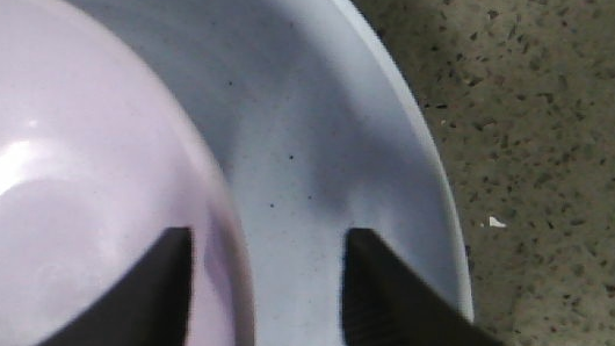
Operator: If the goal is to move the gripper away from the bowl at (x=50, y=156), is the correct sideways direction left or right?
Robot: right
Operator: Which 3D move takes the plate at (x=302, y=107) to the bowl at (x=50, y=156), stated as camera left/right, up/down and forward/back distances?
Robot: left: 6.6 cm, down: 1.3 cm and forward: 1.1 cm
